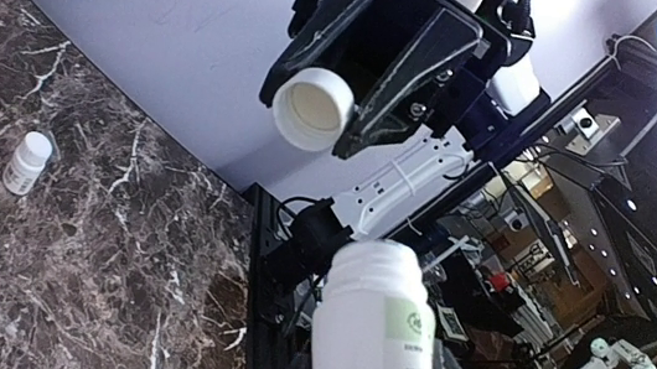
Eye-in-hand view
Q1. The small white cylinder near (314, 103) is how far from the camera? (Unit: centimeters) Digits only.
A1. 13.2

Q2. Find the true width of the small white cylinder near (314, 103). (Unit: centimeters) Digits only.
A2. 2.8

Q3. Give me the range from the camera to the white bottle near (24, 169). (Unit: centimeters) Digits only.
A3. 29.5

